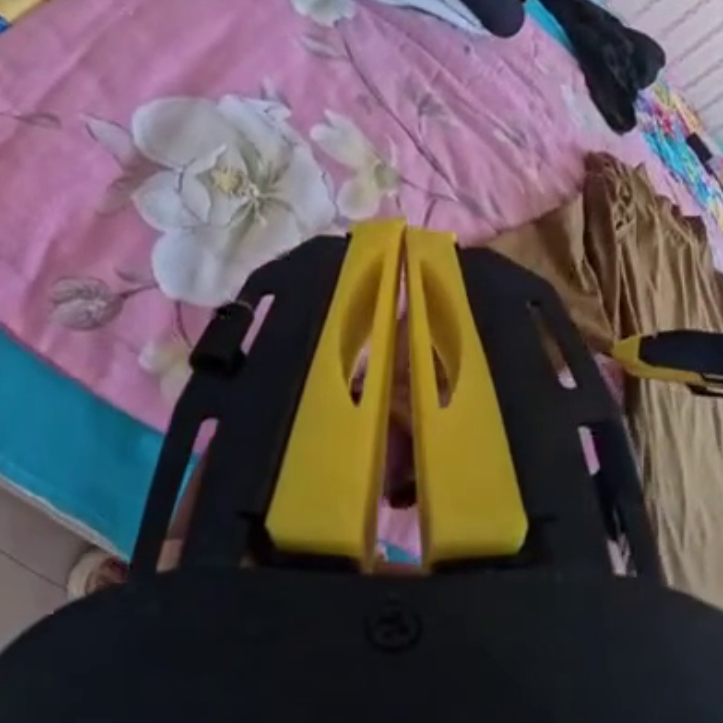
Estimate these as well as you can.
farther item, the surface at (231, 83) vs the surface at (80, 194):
the surface at (231, 83)
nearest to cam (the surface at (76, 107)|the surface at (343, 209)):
the surface at (76, 107)
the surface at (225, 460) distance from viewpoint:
8 cm
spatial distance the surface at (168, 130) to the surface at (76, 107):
5 cm
